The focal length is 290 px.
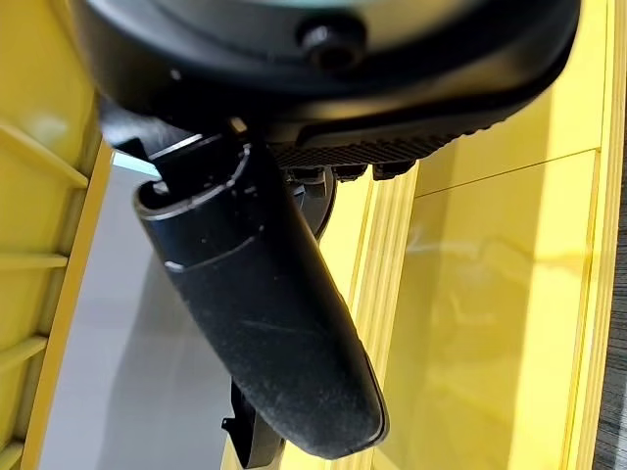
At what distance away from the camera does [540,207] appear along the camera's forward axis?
1.605ft

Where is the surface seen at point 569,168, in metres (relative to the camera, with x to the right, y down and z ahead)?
(0.407, -0.118, 0.461)

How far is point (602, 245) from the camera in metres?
0.402

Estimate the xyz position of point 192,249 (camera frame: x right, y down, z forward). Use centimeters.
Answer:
(-2.6, 0.1, 6.2)

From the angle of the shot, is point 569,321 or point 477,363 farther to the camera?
point 477,363

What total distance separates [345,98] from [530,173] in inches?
23.94

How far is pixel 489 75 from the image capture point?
0.050m

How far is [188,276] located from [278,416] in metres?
0.051

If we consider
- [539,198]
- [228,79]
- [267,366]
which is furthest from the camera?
[539,198]

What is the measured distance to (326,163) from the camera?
0.251ft

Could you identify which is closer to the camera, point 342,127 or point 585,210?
point 342,127

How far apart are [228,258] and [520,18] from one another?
0.067 m

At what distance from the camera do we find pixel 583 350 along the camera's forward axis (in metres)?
0.394

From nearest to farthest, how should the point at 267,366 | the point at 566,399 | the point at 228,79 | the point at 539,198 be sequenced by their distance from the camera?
the point at 228,79, the point at 267,366, the point at 566,399, the point at 539,198

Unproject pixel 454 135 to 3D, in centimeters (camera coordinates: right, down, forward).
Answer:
(3.1, -2.4, 6.5)

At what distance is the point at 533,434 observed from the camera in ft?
1.400

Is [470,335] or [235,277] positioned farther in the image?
[470,335]

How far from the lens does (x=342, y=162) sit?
0.079 m

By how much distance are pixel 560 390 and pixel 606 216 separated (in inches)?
9.96

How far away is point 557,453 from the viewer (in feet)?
1.290

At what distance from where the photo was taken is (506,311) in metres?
0.501

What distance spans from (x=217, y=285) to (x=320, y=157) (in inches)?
1.56
